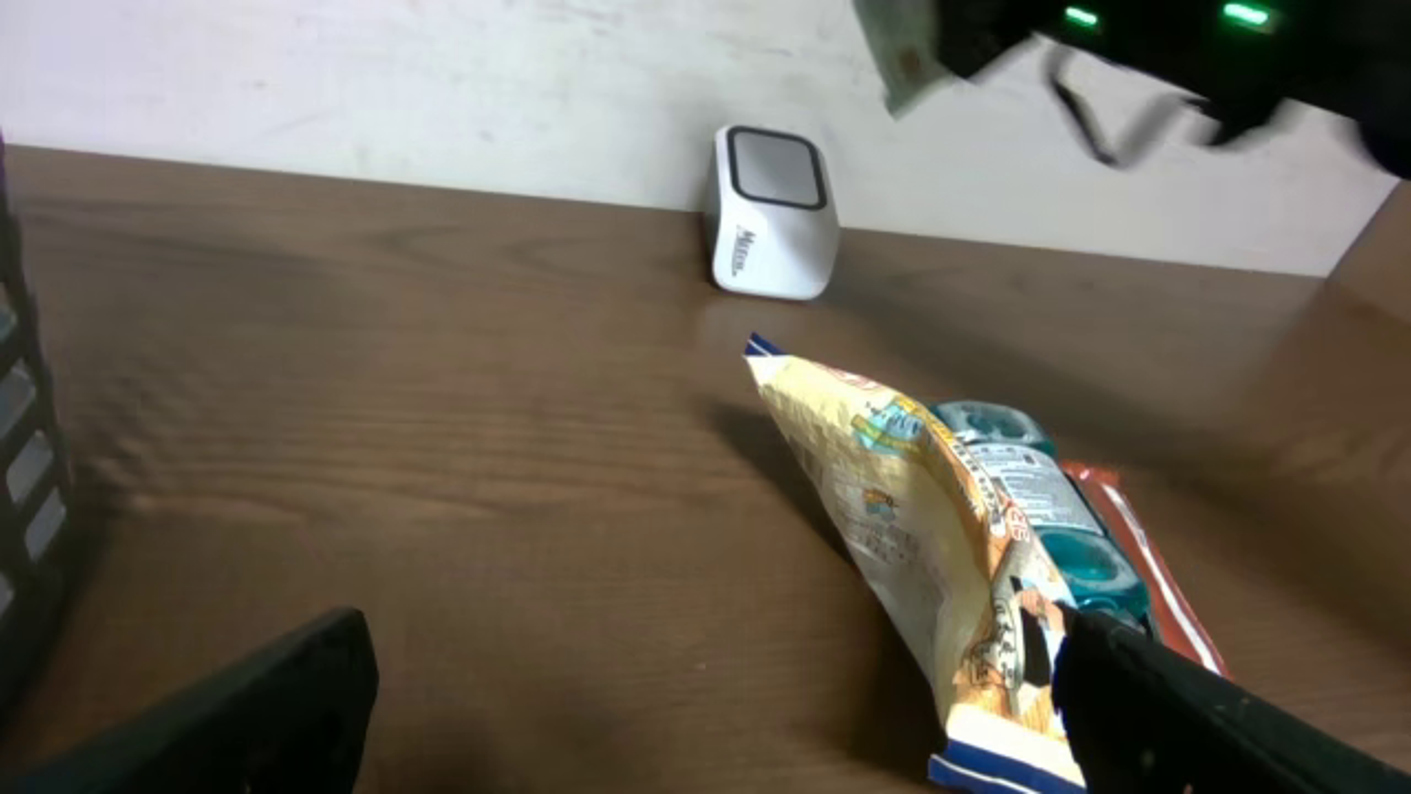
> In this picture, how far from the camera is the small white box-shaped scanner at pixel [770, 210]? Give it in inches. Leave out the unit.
19.5
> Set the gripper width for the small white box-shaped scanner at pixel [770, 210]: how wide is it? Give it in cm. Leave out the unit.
8.7
